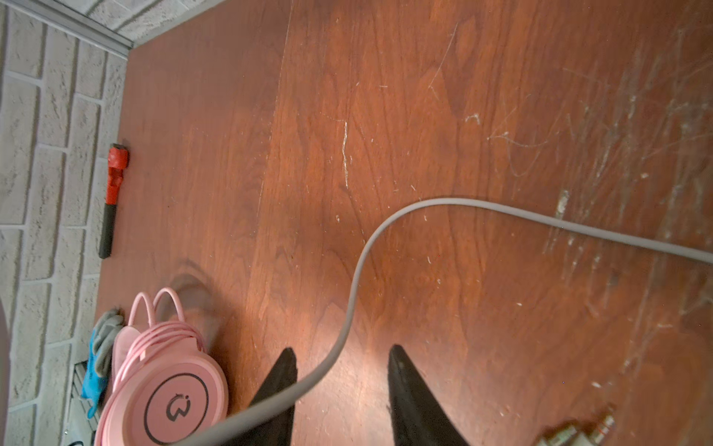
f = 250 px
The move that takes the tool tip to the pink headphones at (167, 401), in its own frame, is 159 mm left, 159 mm down and 75 mm forward.
